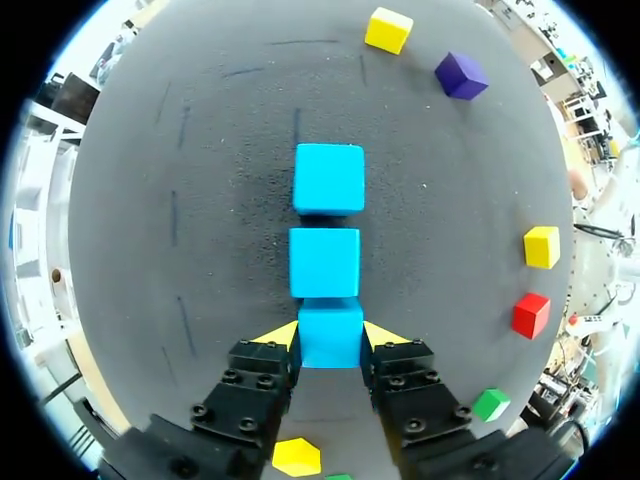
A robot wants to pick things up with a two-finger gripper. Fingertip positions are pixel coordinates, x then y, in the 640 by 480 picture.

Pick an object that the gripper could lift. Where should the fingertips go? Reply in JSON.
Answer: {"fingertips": [[273, 258], [370, 257]]}

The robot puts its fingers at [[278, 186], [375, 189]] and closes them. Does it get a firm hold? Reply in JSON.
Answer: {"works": true}

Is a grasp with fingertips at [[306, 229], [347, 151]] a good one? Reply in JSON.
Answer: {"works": false, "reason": "blocked"}

